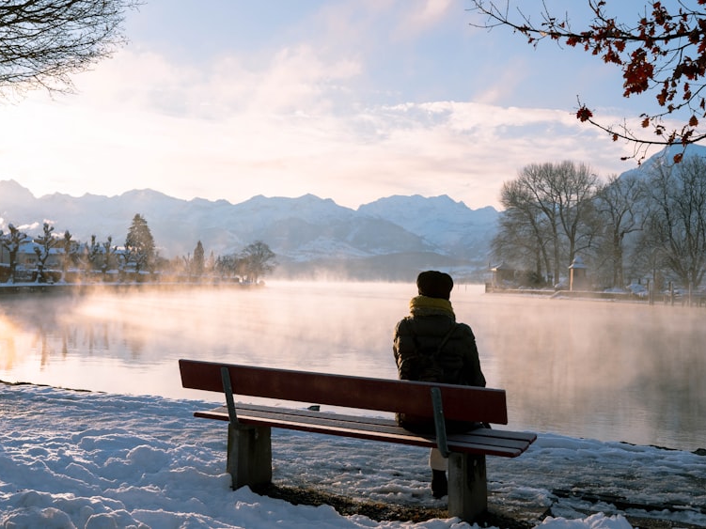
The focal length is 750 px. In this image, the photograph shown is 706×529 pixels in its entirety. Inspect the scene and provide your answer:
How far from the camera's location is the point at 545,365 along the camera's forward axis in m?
16.3

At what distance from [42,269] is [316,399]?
59607 mm

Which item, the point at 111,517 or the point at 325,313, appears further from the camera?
the point at 325,313

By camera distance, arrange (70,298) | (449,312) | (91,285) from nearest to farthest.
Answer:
(449,312) → (70,298) → (91,285)

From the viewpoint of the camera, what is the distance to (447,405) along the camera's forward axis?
4.41m

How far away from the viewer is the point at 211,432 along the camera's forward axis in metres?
7.14

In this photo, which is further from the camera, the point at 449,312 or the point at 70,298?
the point at 70,298

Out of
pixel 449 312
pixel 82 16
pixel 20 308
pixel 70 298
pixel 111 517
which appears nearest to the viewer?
pixel 111 517

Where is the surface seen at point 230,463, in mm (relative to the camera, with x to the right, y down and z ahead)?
(-857, 1397, 5232)

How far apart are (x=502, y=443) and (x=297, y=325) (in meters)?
22.5

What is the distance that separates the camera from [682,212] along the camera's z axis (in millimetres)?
58333

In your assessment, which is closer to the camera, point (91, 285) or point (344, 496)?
point (344, 496)

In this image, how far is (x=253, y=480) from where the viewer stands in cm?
522

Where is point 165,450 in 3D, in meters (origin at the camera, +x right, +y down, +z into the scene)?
(-1.48, 1.47, 5.88)

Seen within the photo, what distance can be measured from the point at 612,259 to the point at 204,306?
4065cm

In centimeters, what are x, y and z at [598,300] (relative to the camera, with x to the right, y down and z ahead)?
(1887, 275, 5825)

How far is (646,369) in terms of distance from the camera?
15994 mm

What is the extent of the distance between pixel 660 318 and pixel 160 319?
2291 cm

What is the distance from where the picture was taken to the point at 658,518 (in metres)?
4.88

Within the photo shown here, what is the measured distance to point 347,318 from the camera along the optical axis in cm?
3091

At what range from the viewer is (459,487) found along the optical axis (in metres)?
4.55

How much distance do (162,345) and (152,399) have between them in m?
10.5

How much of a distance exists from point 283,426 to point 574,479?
92.9 inches
